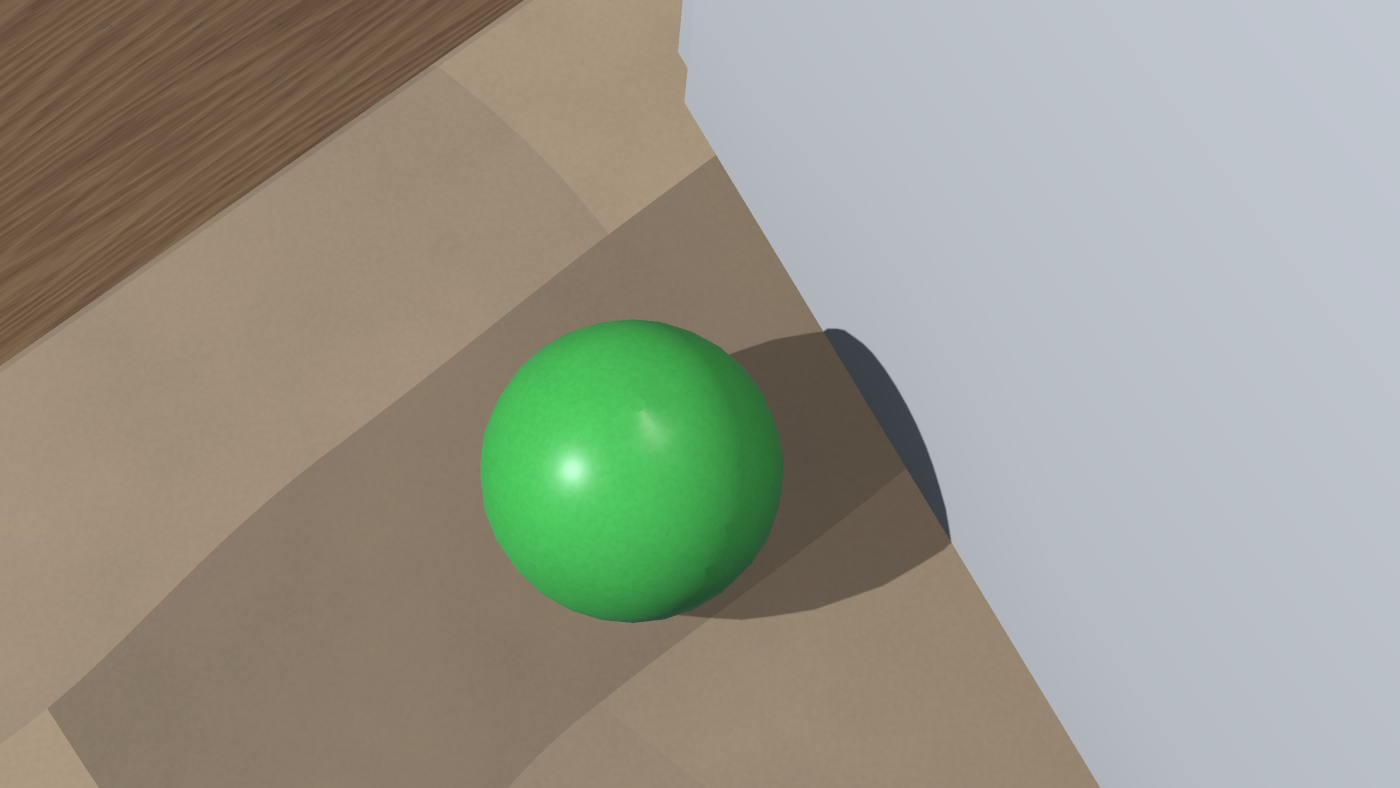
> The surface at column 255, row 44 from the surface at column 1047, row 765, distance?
84.8 centimetres
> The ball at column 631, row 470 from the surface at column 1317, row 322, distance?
12.0 centimetres
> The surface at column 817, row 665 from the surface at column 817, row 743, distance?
1.2 centimetres
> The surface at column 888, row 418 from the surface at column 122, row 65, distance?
82.2 centimetres
